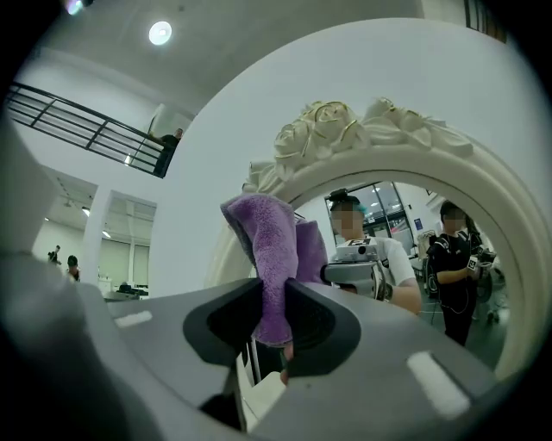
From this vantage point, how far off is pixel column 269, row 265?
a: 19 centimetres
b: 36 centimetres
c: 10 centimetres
c
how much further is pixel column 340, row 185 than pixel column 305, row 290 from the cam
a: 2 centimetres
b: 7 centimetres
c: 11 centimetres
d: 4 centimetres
b
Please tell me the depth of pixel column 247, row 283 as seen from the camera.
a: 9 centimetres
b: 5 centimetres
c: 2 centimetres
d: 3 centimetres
a
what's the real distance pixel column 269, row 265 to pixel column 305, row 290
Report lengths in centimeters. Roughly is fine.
4 centimetres.
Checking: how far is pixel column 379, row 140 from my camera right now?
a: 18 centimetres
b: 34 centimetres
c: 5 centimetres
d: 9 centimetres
d
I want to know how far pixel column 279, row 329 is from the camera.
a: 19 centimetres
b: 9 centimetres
b
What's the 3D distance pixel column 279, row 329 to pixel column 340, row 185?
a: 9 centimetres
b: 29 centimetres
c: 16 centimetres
c
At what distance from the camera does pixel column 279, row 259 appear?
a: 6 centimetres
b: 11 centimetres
b
